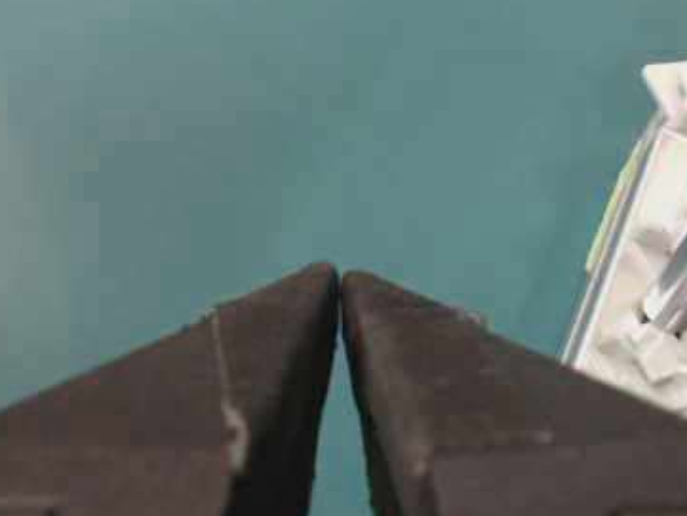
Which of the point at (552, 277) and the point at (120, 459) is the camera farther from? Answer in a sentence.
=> Of the point at (552, 277) and the point at (120, 459), the one farther from the camera is the point at (552, 277).
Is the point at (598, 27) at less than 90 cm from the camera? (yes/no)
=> Yes
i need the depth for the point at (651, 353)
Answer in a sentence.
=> The estimated depth of the point at (651, 353) from the camera is 26.1 cm.
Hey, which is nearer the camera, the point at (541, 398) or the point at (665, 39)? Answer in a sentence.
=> Looking at the point at (541, 398) and the point at (665, 39), what sits nearer the lens is the point at (541, 398).
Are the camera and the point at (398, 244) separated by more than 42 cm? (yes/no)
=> No
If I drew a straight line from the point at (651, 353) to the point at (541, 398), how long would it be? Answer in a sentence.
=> The point at (651, 353) and the point at (541, 398) are 17.2 cm apart.
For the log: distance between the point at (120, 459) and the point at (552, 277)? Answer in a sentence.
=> The vector from the point at (120, 459) to the point at (552, 277) has a length of 22.5 cm.
